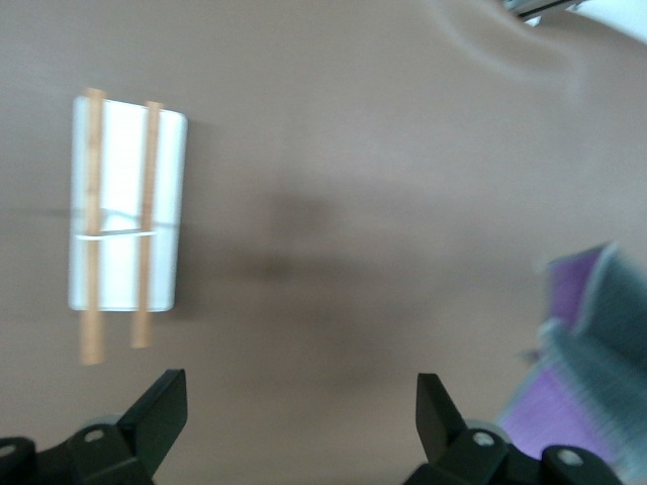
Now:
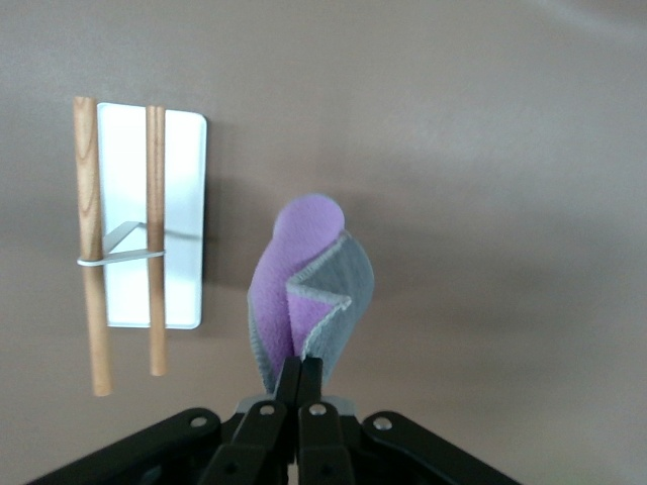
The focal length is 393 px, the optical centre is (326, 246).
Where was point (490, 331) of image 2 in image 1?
[423, 314]
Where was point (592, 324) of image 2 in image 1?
[502, 307]
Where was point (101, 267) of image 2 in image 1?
[98, 242]
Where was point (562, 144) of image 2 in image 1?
[477, 158]
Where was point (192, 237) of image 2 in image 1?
[167, 226]
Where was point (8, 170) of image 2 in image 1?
out of view
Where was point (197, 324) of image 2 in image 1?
[171, 306]
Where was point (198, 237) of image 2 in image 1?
[174, 225]
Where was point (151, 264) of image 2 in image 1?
[142, 242]
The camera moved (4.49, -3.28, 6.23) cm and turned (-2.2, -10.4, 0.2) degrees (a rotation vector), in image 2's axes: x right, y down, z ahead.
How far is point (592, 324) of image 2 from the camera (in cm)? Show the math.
Match in image 1: (502, 307)
Lens distortion: small
Corrected for the turn = (502, 307) rotated by (2.2, 10.4, -0.2) degrees = (595, 296)
Shift in y = 296 - 324 = -28 px
Pixels from centre = 296 - 246 = 50 px
Depth = (focal length · move down - pixels from centre · move ahead) / shift = (393 · (-3.28) - 50 · 6.23) / (-28) = (-1289.04 - 311.5) / (-28) = -1600.54 / (-28) = 57.2 cm
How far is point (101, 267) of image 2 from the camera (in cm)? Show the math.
Match in image 1: (98, 242)
Lens distortion: small
Corrected for the turn = (98, 242) rotated by (2.2, 10.4, -0.2) degrees = (185, 228)
Shift in x = 185 - 101 = 84 px
Pixels from centre = 185 - 326 = -141 px
Depth = (focal length · move right - pixels from centre · move ahead) / shift = (393 · 4.49 - (-141) · 6.23) / 84 = (1764.57 - (-878.43)) / 84 = 2643 / 84 = 31.5 cm
